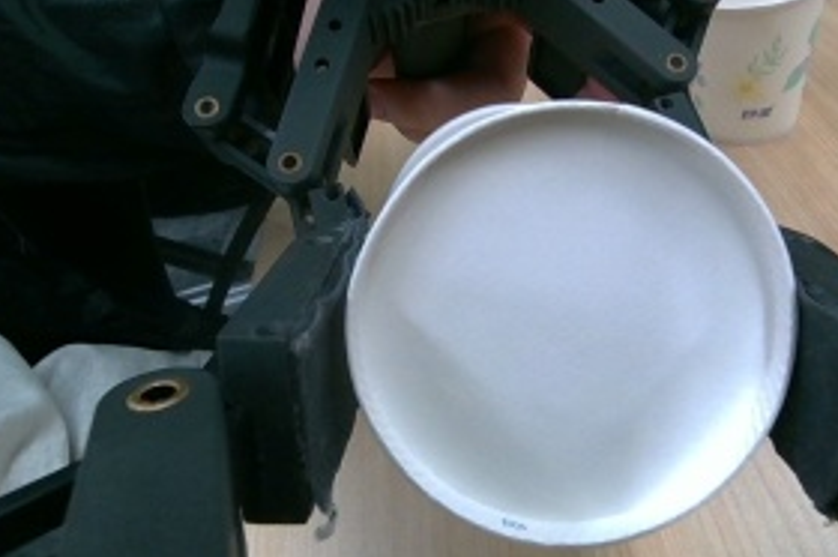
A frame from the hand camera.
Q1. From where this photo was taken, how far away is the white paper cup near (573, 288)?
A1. ~3.2 inches

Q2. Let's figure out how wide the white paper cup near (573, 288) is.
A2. ~2.2 inches

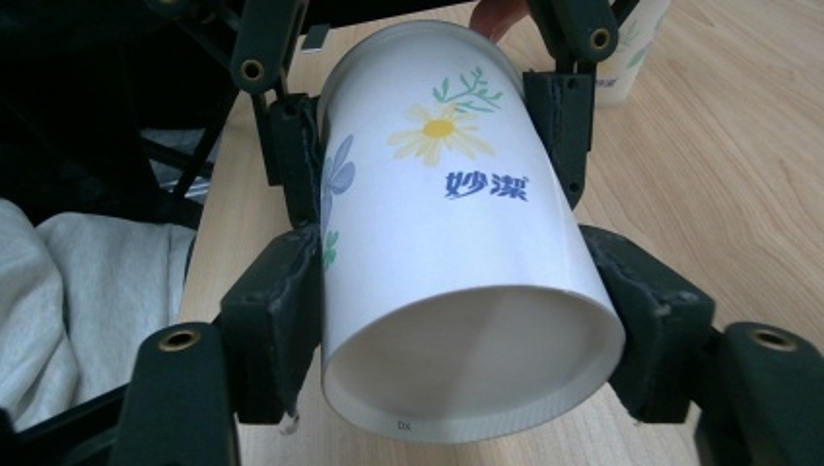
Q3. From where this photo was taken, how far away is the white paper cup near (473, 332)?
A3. ~2.7 inches

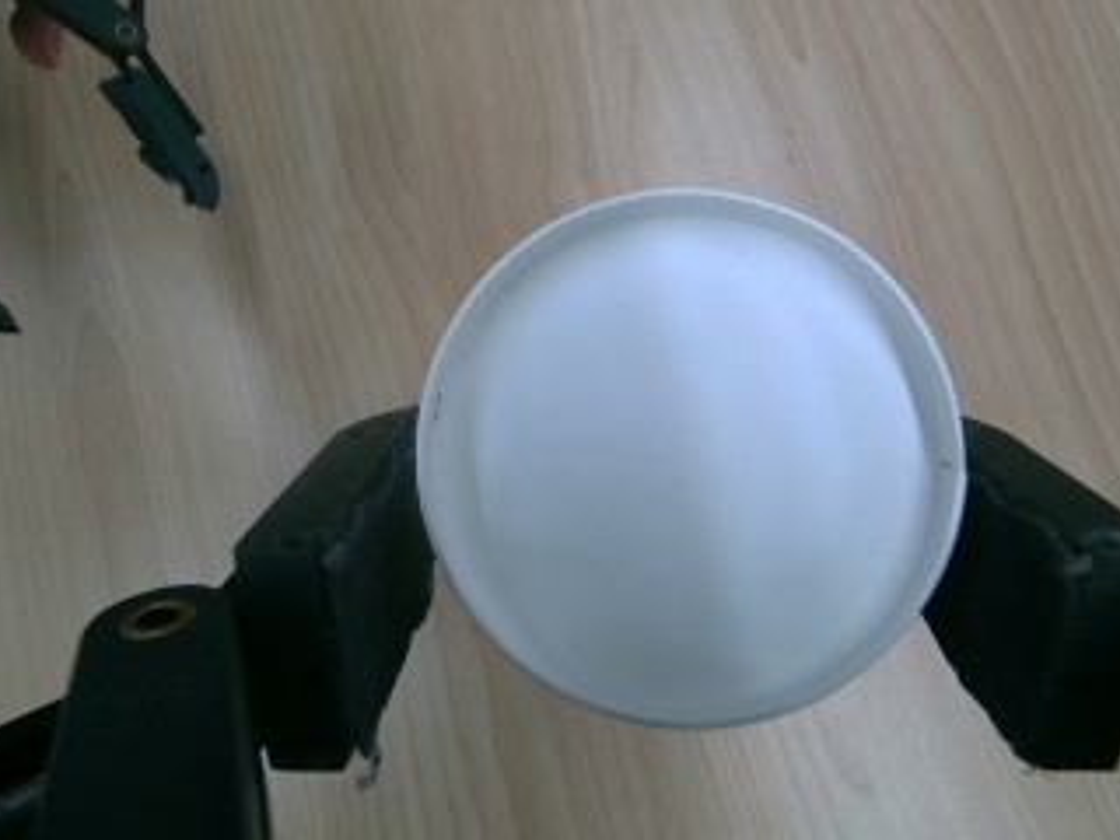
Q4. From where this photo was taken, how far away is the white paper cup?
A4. ~3.3 inches

